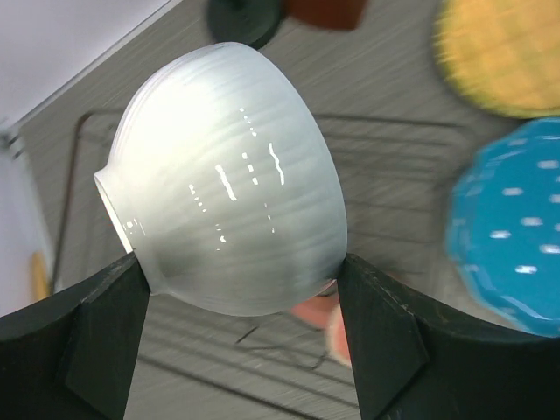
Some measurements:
If I'm looking through this camera, how far away is pixel (330, 24) (centimetres)?
43.6
Does pixel (56, 48) or pixel (209, 157) sit farther from the camera?
pixel (56, 48)
Camera distance of pixel (412, 213) (centimetres)?
40.1
From where this photo was taken, how far away is pixel (318, 361) (centimetres)?
42.2
Depth reading at pixel (294, 24) (centimetres)?
45.6
What's the as-the-crow-flies distance from pixel (330, 24) to pixel (294, 24) (centimetres)?
4.6
Let me know the depth of pixel (552, 227). I need it in centimetres.
35.6
